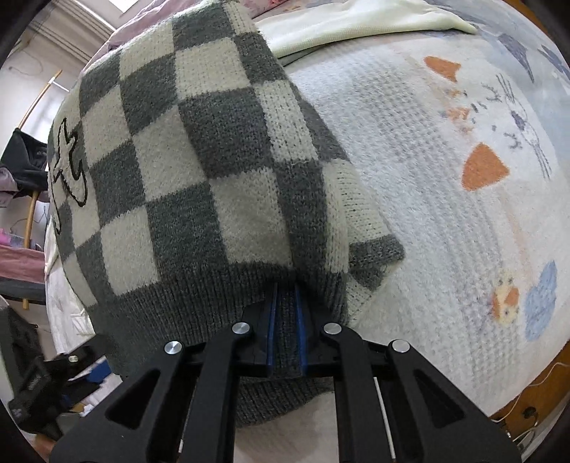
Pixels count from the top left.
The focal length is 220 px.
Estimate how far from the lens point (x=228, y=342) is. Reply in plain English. The z-distance from the camera to point (x=228, y=342) is 72 mm.
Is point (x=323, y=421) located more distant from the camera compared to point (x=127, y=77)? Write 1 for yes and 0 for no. 1
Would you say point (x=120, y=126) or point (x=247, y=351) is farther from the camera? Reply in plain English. Between point (x=247, y=351) and point (x=120, y=126), the one that lies farther from the camera is point (x=120, y=126).
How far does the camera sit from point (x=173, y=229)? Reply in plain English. The photo places point (x=173, y=229) at a depth of 125 mm.
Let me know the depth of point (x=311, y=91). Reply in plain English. In camera coordinates, point (x=311, y=91) has a depth of 248 mm.
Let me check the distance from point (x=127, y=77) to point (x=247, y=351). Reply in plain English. Between point (x=127, y=77) and point (x=247, y=351), the distance is 206 mm.
